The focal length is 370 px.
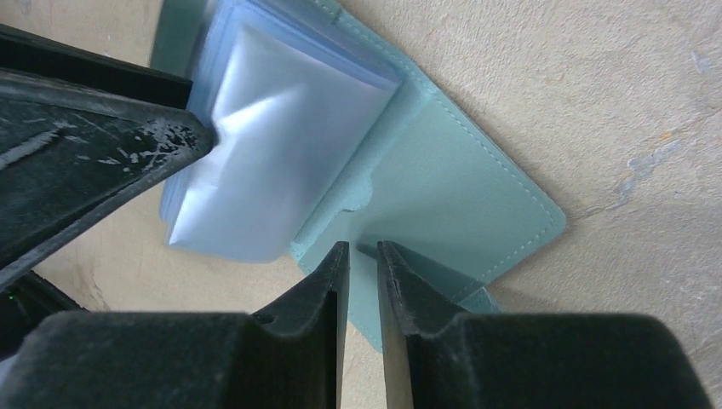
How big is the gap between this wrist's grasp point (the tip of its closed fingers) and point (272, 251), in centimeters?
4.0

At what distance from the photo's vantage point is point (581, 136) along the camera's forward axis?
10.9cm

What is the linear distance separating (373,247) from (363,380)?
78mm

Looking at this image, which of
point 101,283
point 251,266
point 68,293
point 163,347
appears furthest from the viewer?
point 68,293

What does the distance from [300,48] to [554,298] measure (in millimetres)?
116

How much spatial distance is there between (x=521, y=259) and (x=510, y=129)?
0.04m

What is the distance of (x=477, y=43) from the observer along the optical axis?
0.377 ft

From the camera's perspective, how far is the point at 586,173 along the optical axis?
4.38 inches

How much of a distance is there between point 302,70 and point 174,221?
2.96 inches

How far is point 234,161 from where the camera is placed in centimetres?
12.3

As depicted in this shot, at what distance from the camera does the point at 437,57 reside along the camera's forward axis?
122mm

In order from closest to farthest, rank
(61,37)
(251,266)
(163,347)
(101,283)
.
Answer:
1. (163,347)
2. (251,266)
3. (61,37)
4. (101,283)

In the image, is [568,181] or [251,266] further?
[251,266]

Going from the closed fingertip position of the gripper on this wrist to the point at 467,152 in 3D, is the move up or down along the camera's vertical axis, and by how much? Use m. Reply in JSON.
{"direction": "up", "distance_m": 0.034}

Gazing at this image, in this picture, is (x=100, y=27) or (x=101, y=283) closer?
(x=100, y=27)

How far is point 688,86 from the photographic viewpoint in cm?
9.4

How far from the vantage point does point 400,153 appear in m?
0.13

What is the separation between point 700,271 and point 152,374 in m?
0.14

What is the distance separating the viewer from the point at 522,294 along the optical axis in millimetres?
132

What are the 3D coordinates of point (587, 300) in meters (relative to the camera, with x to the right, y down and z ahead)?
(0.073, 0.030, 0.122)

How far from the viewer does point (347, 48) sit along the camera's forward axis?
0.12 metres

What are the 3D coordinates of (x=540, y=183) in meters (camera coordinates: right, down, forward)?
(0.055, -0.009, 0.118)

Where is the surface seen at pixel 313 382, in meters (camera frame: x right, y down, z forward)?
(-0.009, 0.027, 0.058)

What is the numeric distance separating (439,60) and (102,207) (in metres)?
0.11

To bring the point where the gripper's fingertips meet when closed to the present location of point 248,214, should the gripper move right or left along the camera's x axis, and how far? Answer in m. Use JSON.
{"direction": "left", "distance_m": 0.044}

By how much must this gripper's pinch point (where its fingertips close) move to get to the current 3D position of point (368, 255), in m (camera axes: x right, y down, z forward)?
(0.002, 0.003, 0.004)
